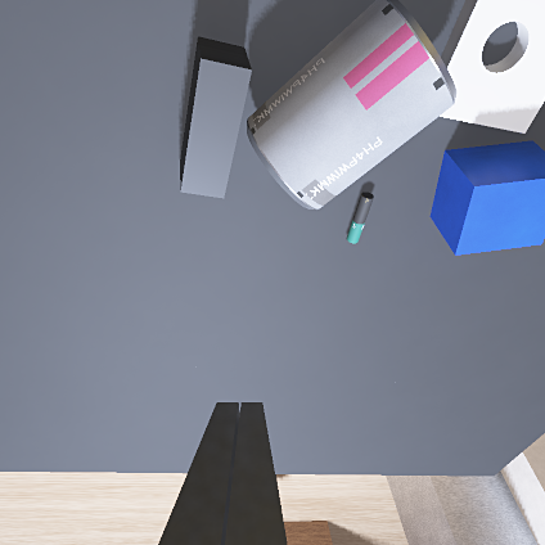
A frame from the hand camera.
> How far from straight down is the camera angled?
Around 41°.
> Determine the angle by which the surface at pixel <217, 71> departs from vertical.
Around 90°.
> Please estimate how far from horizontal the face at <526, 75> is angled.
Around 0°.
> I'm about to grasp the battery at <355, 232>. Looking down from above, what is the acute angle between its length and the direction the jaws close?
Around 79°.
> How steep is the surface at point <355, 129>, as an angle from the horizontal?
Around 12°.
